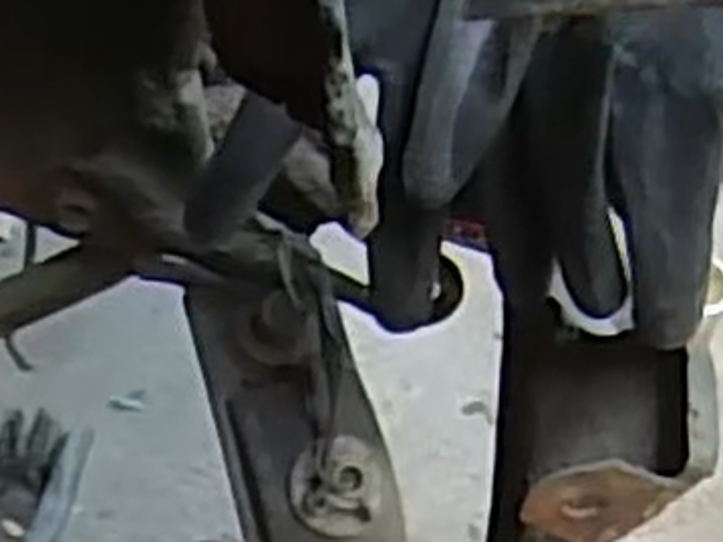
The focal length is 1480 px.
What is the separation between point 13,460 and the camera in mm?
1206

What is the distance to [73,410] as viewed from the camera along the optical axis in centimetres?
128.0

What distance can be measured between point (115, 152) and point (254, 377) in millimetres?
108

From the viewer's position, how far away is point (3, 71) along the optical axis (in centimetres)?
51.2

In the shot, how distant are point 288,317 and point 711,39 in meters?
0.25

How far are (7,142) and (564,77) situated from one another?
0.828 ft

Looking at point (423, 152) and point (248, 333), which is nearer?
point (423, 152)

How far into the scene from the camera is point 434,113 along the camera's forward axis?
13.77 inches

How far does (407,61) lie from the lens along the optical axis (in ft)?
1.21

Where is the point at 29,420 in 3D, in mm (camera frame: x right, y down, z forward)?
(-272, 122, 1237)

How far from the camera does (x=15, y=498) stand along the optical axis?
118.8 cm

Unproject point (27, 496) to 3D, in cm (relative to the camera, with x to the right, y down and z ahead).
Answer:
(-26.2, 17.7, 118.9)

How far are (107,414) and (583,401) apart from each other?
0.91 metres

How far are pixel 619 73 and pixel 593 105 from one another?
10mm

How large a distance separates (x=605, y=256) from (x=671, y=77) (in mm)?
45

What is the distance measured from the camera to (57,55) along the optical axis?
0.50m

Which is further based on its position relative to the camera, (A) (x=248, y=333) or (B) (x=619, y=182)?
(A) (x=248, y=333)

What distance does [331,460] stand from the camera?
525 mm

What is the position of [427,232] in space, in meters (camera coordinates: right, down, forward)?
(0.017, -0.010, 0.381)

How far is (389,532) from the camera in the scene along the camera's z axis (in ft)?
1.82
